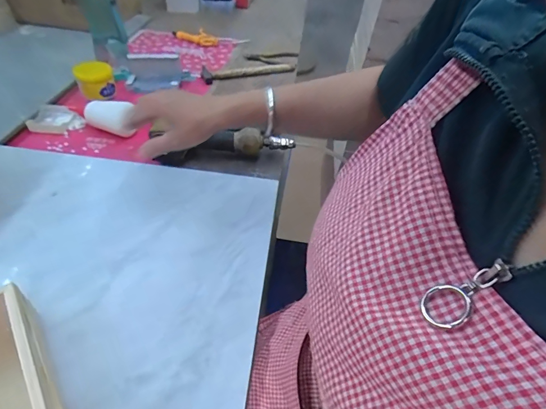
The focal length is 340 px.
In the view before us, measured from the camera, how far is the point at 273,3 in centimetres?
134.4

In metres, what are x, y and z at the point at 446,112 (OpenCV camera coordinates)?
(0.091, -0.049, 0.184)

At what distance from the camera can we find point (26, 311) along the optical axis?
32.0cm

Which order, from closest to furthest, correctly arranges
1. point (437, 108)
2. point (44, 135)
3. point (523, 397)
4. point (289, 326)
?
point (523, 397) < point (437, 108) < point (289, 326) < point (44, 135)

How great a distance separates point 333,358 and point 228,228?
321 millimetres

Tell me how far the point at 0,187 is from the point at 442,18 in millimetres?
598

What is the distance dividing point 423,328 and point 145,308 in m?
0.33

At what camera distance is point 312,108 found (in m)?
0.43

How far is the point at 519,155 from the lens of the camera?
147 mm

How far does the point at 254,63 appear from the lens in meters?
0.91

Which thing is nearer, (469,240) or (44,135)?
(469,240)

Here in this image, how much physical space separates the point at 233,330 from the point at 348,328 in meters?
0.24

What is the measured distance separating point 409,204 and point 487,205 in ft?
0.11

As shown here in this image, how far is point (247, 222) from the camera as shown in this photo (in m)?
0.50

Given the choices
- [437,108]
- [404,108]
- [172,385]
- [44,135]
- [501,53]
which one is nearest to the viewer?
[501,53]

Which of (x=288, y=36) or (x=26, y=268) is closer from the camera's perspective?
(x=26, y=268)

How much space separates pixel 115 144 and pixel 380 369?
624 millimetres

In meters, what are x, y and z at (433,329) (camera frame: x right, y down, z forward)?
(0.068, 0.053, 0.148)

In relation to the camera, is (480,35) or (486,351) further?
(480,35)

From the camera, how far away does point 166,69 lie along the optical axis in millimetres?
852

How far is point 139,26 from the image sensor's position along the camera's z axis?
3.460 feet

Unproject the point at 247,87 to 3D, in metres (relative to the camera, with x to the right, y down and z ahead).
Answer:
(-0.067, -0.300, 0.869)

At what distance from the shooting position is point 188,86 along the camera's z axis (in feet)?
2.68
